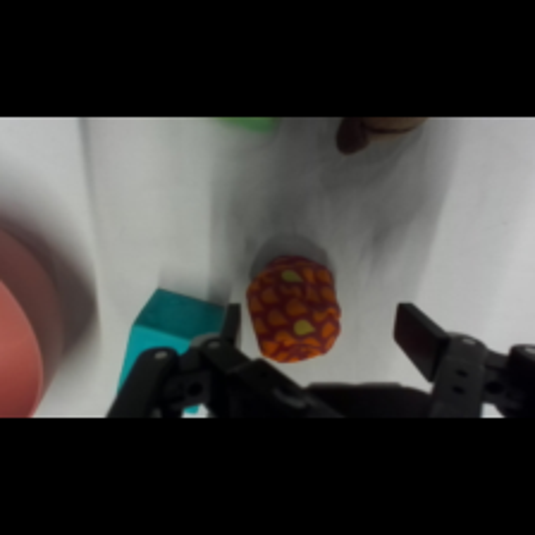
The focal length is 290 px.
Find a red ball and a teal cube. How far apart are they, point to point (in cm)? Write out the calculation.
Red ball: at (294, 309), depth ≈ 17.0 cm
Teal cube: at (175, 323), depth ≈ 18.4 cm
Difference across the image ≈ 7.6 cm
Depth difference = 18.4 - 17.0 = 1.4 cm
Distance = √(difference across the image² + depth difference²) = √(7.6² + 1.4²) = 7.7 cm
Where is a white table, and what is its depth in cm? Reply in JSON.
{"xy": [168, 204], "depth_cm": 19.5}
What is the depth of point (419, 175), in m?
0.193
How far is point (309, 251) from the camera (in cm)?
20.9
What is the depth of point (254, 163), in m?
0.188
